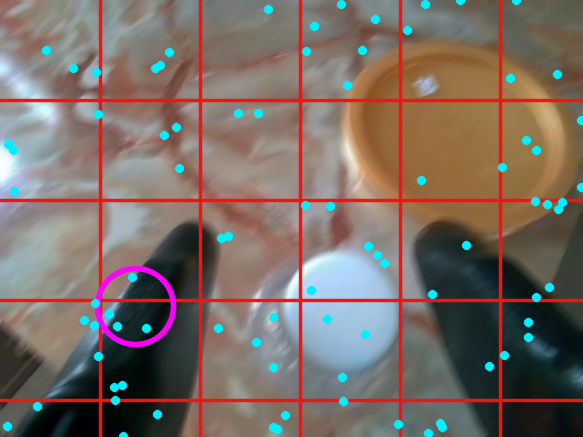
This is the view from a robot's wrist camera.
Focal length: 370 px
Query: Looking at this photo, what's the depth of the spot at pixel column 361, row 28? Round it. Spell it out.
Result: Thirty-two centimetres
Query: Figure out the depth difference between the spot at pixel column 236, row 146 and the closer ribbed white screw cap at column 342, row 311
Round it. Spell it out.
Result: Nineteen centimetres
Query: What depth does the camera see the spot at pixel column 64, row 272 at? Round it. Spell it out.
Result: Twenty-three centimetres
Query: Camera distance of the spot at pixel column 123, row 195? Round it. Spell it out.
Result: Twenty-six centimetres
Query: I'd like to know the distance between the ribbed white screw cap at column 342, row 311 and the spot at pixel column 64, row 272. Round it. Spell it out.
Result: Twenty-two centimetres
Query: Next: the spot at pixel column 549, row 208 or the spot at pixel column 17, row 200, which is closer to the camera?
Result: The spot at pixel column 549, row 208
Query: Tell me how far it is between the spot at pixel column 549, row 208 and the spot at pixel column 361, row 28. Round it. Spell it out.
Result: Twenty-two centimetres
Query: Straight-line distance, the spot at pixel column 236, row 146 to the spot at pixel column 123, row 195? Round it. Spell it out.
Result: Nine centimetres
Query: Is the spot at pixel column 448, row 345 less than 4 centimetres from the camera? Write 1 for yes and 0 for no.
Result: 0
